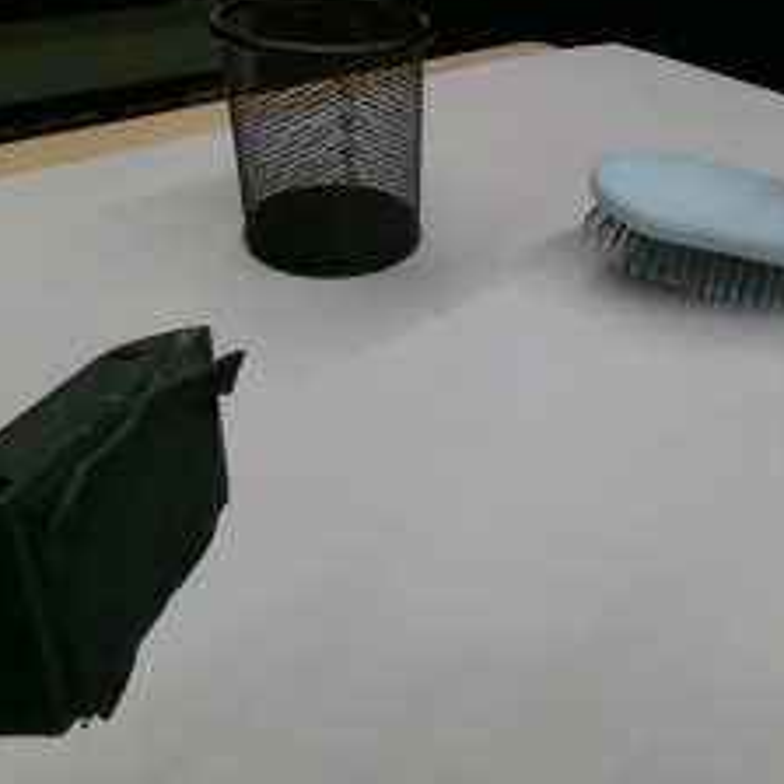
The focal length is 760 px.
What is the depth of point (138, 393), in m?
0.08
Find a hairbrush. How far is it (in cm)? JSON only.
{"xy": [719, 218], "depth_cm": 32.1}
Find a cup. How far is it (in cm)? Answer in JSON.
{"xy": [323, 131], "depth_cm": 29.6}
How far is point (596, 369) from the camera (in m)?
0.30
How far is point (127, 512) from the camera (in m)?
0.07
